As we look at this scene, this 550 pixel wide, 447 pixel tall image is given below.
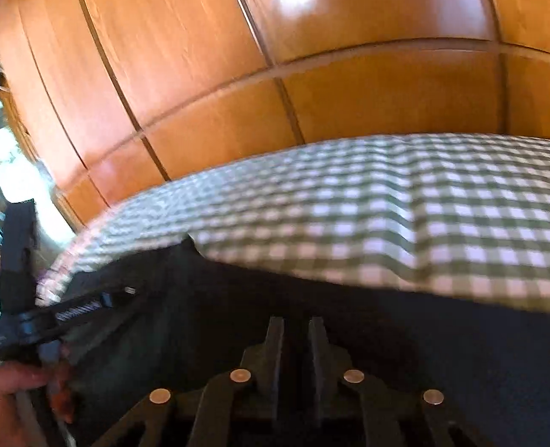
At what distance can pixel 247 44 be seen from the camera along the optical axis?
384 mm

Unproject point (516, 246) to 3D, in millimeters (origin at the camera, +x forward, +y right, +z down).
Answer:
(139, 187, 11)

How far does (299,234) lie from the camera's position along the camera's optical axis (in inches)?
9.69

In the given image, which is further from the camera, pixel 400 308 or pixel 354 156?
pixel 354 156

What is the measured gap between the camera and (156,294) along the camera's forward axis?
8.49 inches

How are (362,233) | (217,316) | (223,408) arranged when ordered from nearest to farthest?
(223,408), (217,316), (362,233)

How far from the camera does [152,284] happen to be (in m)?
0.232

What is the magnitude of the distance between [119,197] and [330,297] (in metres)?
0.875

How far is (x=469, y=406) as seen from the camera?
0.234 feet

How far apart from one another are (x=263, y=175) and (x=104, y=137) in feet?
1.899

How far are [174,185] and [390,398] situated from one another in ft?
1.926

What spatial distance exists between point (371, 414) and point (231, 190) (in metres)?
0.373

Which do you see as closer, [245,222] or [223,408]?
[223,408]

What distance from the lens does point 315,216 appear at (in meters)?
0.261

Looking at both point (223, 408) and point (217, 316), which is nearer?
point (223, 408)

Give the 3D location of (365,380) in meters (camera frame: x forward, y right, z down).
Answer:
(0.068, 0.028, 0.049)

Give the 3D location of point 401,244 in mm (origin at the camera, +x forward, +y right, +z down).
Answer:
(189, 99, 15)

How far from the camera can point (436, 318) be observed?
0.382 feet

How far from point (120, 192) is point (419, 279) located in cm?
89.3

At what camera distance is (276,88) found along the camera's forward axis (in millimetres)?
427

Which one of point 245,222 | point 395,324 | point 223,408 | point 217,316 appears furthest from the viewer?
point 245,222

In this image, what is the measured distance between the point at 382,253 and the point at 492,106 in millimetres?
373

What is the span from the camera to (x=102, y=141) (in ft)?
2.123
